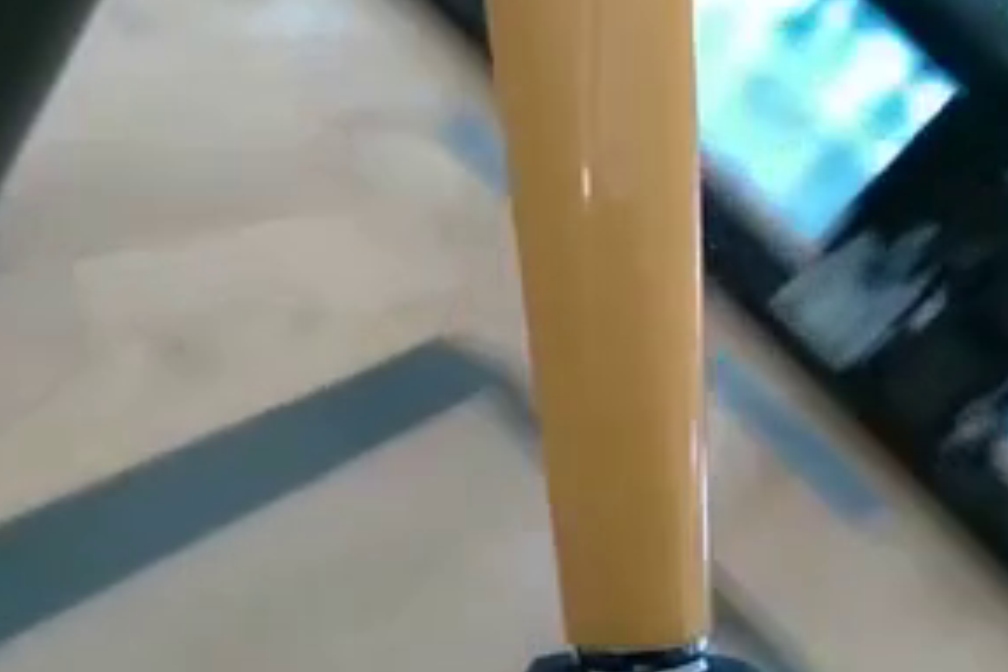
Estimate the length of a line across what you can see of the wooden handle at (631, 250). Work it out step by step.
Actual size ≈ 1.5 cm
Edges: (520, 257), (698, 247)
Size in pixels = √((698 - 520)² + (257 - 247)²) = 178 px
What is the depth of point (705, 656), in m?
0.099
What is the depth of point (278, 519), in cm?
29.6
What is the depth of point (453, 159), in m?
0.495
